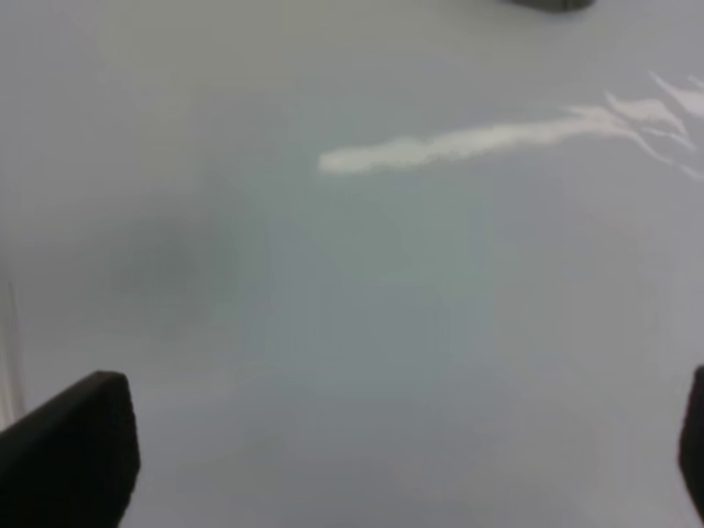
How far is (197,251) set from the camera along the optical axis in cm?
29.9

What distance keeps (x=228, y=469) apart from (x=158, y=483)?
0.033 meters

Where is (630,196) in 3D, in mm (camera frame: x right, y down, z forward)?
(123, -28, 296)

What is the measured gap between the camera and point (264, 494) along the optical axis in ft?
1.021

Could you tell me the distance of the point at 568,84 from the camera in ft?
0.957

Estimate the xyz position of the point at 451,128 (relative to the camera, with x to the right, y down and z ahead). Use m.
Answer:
(0.044, -0.058, 0.294)

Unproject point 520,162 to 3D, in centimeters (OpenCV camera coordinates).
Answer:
(7.5, -4.3, 29.5)

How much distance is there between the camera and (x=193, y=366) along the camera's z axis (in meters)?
0.305

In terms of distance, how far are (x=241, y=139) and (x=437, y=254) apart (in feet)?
0.330

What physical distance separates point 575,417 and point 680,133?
0.439 feet

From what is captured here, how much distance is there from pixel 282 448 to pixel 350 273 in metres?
0.087

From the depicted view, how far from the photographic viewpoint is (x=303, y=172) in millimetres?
296

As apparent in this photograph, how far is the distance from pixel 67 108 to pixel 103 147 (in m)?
0.023

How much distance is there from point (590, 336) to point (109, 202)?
0.730 feet

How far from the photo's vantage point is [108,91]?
0.292 metres

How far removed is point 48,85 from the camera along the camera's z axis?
292 millimetres

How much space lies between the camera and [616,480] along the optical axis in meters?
0.310

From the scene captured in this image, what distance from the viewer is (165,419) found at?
30.8 centimetres
